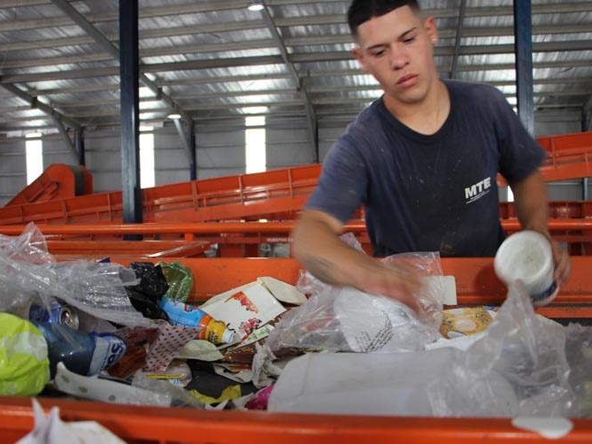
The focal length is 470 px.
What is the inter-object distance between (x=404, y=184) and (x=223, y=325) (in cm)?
80

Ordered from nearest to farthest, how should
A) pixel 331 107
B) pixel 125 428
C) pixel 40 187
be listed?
pixel 125 428 → pixel 40 187 → pixel 331 107

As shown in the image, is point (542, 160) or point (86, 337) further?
point (542, 160)

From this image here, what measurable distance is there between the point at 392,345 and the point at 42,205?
22.7 feet

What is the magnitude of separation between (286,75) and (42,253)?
1171cm

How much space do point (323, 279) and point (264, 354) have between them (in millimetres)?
456

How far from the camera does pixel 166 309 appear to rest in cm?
168

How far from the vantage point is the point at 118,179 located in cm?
1692

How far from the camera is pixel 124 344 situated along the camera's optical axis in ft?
4.05

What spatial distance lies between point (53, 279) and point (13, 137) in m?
18.9

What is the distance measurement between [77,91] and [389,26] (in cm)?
1418

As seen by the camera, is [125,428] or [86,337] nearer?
[125,428]

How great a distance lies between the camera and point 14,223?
23.2 feet

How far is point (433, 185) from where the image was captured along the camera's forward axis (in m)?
1.56

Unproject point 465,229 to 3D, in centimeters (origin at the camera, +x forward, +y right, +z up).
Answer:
(171, 63, -3)

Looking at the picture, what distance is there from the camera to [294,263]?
6.83 ft

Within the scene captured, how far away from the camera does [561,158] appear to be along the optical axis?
18.7 ft

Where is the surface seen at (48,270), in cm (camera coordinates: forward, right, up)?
(137, -72, -14)

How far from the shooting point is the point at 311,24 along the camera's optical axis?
992 centimetres

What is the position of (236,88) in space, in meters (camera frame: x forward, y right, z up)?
(13.68, -1.73, 3.88)

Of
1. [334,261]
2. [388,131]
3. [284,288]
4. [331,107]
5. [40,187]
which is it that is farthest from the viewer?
[331,107]

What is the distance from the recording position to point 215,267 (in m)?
2.14

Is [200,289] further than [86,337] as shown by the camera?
Yes
